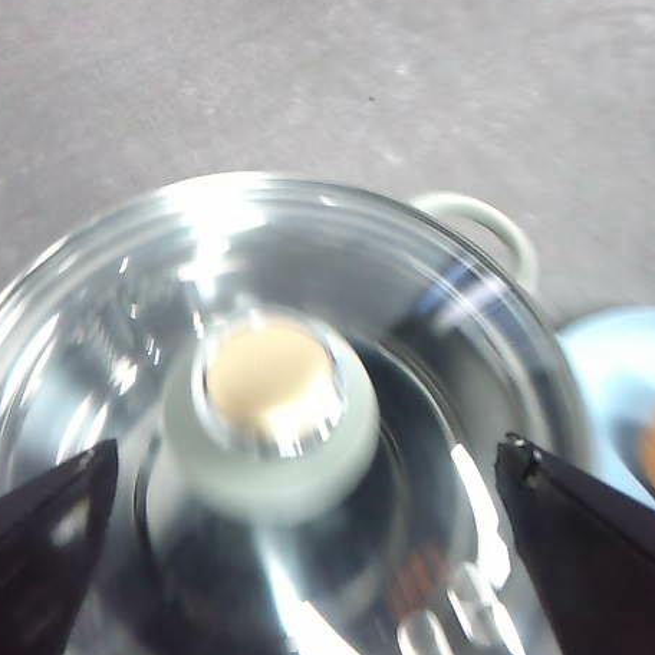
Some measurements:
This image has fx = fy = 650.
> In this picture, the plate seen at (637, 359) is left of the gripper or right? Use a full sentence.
From the hand's current position, the plate seen at (637, 359) is to the right.
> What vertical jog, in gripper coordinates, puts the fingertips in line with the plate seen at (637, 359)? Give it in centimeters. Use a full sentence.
For the arm to point straight at the plate seen at (637, 359), its up/down shift in the end effector's frame is 9.0 cm down.
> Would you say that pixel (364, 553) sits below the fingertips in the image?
Yep.
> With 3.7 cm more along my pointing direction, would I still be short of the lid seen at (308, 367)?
Yep.
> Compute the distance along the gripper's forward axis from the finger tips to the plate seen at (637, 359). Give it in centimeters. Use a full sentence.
Counting only the direction the gripper points, the plate seen at (637, 359) is ahead of the jaw tips by 25.8 cm.
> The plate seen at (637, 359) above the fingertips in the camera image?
Yep.
